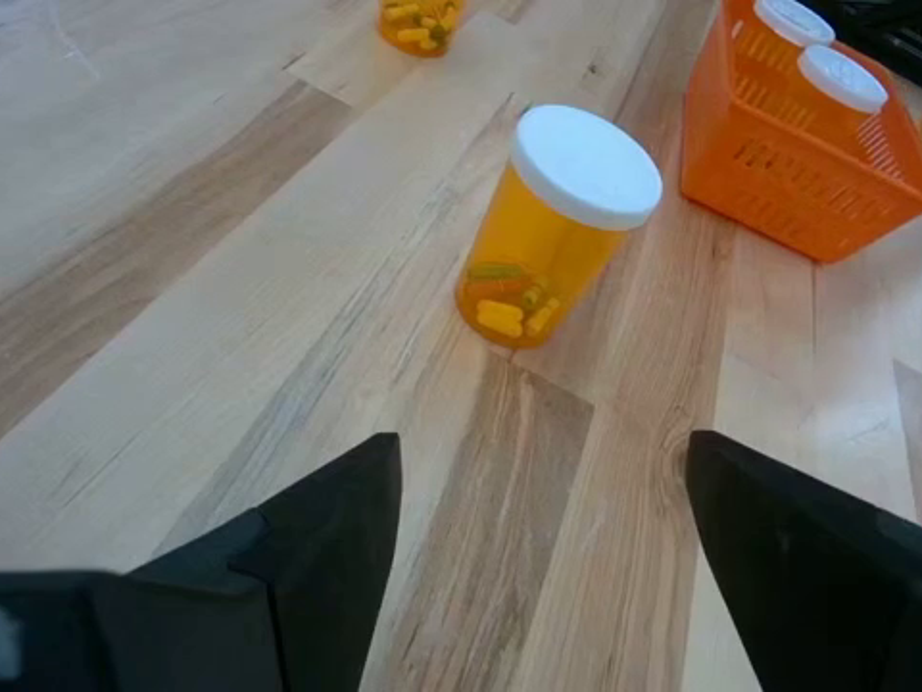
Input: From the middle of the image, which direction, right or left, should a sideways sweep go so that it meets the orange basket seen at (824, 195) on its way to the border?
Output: Right.
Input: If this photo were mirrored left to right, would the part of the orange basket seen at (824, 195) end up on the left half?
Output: Yes.
